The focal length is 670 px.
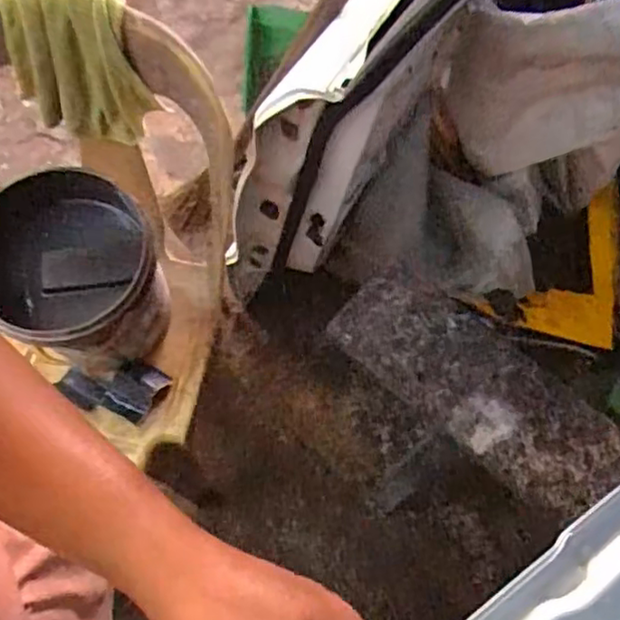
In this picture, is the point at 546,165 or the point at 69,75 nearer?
the point at 69,75

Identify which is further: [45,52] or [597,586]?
[45,52]

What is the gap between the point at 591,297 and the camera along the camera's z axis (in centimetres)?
140.3

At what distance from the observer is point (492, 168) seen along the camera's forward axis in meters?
1.433

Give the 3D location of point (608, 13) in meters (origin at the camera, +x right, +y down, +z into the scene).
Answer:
(0.505, -0.501, 1.137)

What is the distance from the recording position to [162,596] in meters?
0.285

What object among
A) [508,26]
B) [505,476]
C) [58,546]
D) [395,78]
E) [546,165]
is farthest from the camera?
[546,165]

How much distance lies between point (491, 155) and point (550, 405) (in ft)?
2.040

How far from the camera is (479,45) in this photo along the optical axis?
1.253 metres

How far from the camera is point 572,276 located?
1647mm

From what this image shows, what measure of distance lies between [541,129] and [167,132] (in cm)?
85.0

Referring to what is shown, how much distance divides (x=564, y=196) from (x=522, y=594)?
1359 millimetres

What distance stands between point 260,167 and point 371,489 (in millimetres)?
724

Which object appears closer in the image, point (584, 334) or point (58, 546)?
point (58, 546)

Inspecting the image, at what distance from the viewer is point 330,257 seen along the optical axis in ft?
4.676

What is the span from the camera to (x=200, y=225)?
143.3 centimetres

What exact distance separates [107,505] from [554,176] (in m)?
1.310

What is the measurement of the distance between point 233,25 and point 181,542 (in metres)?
1.709

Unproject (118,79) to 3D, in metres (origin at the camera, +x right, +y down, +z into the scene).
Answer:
(-0.234, -0.281, 0.830)

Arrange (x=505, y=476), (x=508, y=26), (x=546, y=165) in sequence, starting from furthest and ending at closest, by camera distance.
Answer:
1. (x=546, y=165)
2. (x=508, y=26)
3. (x=505, y=476)

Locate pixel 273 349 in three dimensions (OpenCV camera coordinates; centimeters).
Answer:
(-7.8, 8.7, 144.3)

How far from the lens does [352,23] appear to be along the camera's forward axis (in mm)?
804

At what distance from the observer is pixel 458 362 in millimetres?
1024
